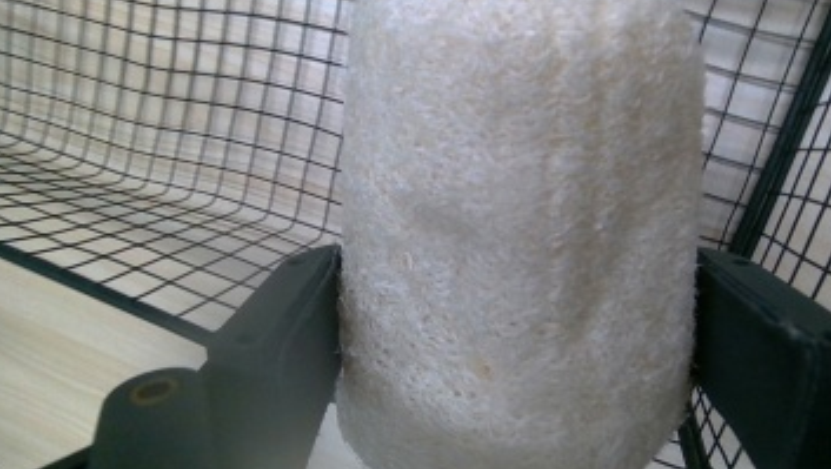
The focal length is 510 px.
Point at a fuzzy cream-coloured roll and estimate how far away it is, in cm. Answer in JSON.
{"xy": [523, 159], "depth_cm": 6.7}
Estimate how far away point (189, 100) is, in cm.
22.0
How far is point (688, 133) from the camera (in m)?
0.074
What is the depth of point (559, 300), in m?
0.071
